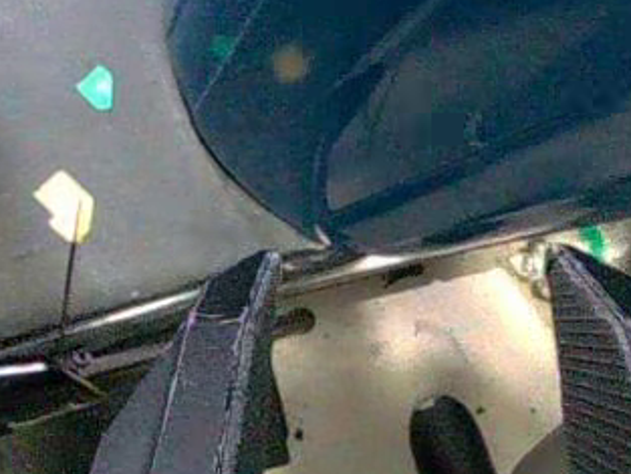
### how far between the surface at 263,206 and the surface at 301,458
In centimetres, please.
40.2

### how far between the surface at 261,343 and the surface at 623,448
In centimetres, please.
4.0

### how far between the surface at 333,400 and the surface at 79,265
In centimetres, please.
44.7

### please estimate depth for the surface at 623,448
In centimetres, please.
8.5

### Estimate the depth separation of the surface at 496,364 relative to the surface at 261,343. In centimetres, please.
68.2

### what is distance of the surface at 333,400 to the camera
In centimetres, please.
74.0

